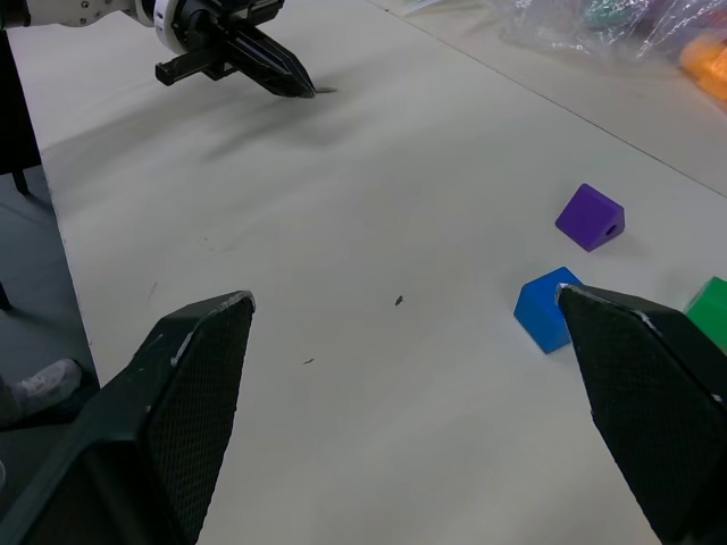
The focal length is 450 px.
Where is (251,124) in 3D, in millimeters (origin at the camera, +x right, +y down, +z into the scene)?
(-98, -127, 392)

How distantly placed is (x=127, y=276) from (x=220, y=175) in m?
0.107

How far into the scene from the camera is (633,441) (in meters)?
0.075

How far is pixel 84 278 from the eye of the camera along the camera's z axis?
0.292 meters

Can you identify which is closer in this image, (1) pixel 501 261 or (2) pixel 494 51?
(1) pixel 501 261

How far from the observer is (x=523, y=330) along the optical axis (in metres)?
0.245

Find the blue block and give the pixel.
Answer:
(548, 310)

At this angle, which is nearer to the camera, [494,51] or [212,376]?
[212,376]

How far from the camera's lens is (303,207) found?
1.050 ft

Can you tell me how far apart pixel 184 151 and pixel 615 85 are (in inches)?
15.23

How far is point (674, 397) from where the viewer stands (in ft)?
0.212

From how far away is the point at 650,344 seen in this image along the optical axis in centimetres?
6.9

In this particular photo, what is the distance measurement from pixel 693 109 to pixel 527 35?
0.171 metres

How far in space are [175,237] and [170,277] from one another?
0.119 ft

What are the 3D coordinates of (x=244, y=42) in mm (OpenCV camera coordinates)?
(-88, -169, 331)

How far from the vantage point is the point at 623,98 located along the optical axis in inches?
15.20

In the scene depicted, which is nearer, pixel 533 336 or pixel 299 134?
pixel 533 336

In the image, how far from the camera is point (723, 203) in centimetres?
29.6
